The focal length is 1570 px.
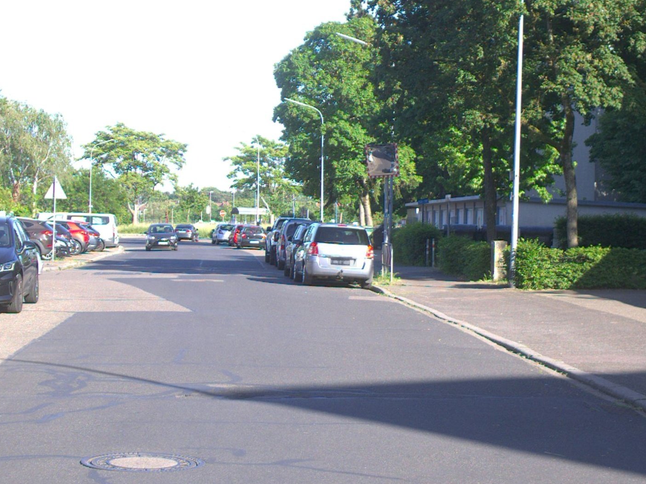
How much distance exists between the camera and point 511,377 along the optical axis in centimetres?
1675

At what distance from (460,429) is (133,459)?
2964 mm

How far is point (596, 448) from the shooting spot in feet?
37.5

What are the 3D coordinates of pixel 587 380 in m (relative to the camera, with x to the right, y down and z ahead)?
(2.89, 1.50, 17.26)

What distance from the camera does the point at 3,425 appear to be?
1200 centimetres

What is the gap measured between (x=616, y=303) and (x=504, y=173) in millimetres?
18118

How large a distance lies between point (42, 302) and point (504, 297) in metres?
10.5

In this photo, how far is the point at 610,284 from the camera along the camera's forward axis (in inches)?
1429

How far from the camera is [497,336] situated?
910 inches

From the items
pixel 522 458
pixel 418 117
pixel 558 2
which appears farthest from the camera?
pixel 418 117

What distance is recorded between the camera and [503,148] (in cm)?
4834

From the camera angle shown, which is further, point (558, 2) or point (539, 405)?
point (558, 2)

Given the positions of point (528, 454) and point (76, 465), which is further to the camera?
point (528, 454)

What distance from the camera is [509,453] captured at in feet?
36.1

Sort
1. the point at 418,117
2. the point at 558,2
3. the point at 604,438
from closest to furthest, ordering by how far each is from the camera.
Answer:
the point at 604,438 < the point at 558,2 < the point at 418,117

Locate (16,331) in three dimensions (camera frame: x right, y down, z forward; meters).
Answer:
(-4.24, 1.23, 21.65)

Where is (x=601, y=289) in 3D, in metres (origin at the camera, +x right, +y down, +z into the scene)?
(6.40, 1.09, 36.35)

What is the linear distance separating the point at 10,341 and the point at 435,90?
68.8ft

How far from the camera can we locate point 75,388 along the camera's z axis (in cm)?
1461

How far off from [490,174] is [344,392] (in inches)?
1682

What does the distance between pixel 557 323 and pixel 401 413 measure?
13.6 meters

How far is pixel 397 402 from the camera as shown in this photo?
46.4ft

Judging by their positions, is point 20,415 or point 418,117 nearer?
point 20,415
